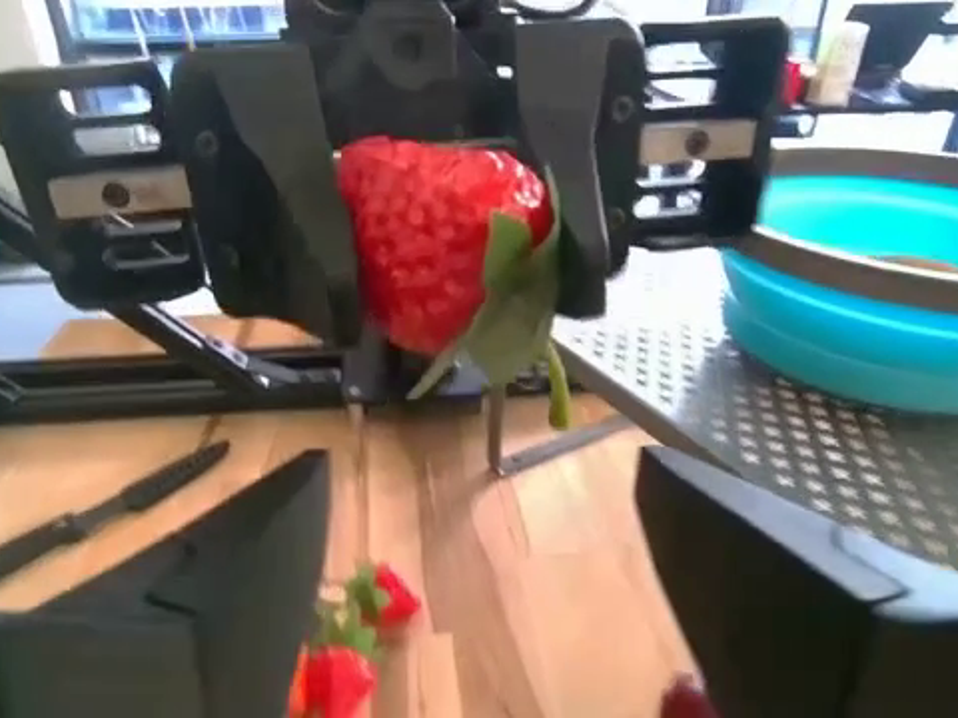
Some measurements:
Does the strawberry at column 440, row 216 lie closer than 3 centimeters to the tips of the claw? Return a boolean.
false
